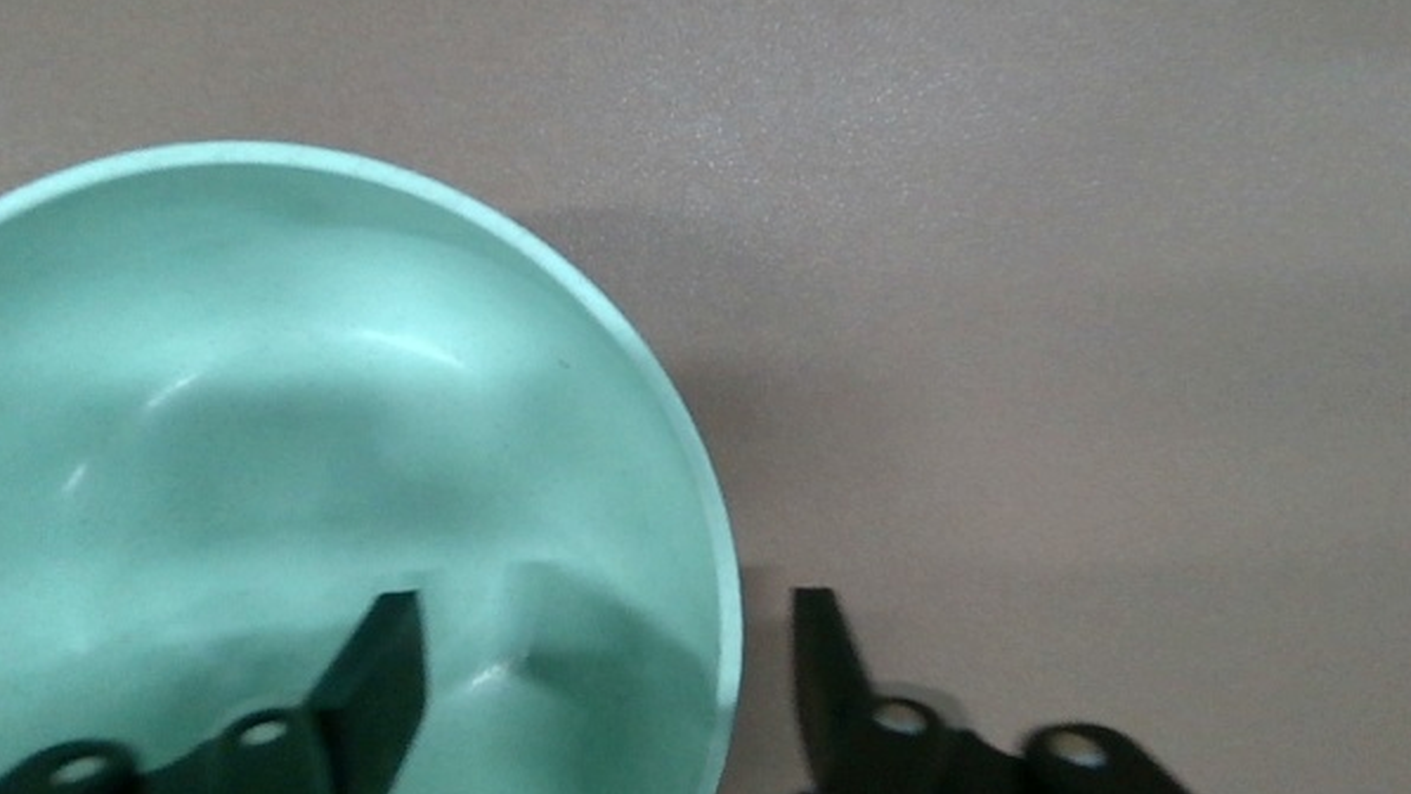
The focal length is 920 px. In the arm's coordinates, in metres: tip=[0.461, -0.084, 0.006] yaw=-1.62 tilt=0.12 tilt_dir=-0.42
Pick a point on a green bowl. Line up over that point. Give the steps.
Green bowl: pixel (263, 438)
Going straight down, the gripper lands at: (607, 629)
Error right in the picture ~ -0.060 m
Error up in the picture ~ 0.036 m
Picture right, in the arm's axes = (cos(yaw), sin(yaw)) = (cos(-1.62), sin(-1.62)) = (-0.049, -0.999)
Picture up, in the arm's axes = (-sin(yaw), cos(yaw)) = (0.999, -0.049)
Move = error right * picture right + error up * picture up = -0.060 * (-0.049, -0.999) + 0.036 * (0.999, -0.049) = (0.039, 0.058) m
Goal = tip + move = (0.461, -0.084) + (0.039, 0.058) = (0.500, -0.026) m
Distance to move = sqrt(0.039**2 + 0.058**2) = 0.070 m
Lined up before moving (within 0.02 m)? 0.070 >= 0.02, so no
